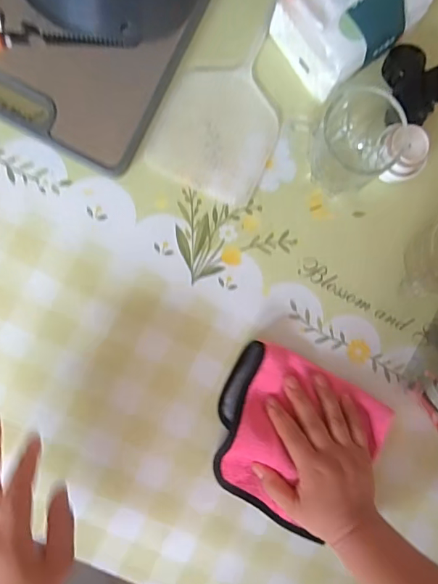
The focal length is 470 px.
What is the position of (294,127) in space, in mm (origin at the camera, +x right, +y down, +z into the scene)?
(70, -147, 449)

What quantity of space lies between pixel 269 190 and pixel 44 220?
222mm

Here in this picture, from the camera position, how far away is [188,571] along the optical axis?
45.2cm

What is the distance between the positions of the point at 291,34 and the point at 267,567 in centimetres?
53.0

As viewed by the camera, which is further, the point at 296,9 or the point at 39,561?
the point at 296,9

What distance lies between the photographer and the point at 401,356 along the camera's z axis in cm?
49.0

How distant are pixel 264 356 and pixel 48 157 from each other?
0.922ft

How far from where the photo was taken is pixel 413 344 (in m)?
0.492

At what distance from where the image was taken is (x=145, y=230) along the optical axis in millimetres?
486

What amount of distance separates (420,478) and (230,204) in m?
0.352

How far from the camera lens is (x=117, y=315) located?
0.473m

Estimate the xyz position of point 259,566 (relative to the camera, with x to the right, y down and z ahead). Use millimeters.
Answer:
(42, 287, 460)

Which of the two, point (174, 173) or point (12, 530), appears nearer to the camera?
point (12, 530)

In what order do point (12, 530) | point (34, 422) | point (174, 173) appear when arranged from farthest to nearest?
point (174, 173) → point (34, 422) → point (12, 530)

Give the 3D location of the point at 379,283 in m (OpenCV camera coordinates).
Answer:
(0.173, -0.008, 0.499)

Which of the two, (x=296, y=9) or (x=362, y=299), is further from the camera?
(x=362, y=299)

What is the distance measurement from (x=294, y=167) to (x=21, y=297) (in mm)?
297

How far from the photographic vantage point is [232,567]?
0.457 meters

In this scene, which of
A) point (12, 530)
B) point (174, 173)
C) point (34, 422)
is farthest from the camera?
point (174, 173)

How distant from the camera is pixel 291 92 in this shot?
0.502 metres

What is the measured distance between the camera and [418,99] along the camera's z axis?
1.632ft

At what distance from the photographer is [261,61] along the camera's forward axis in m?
0.508
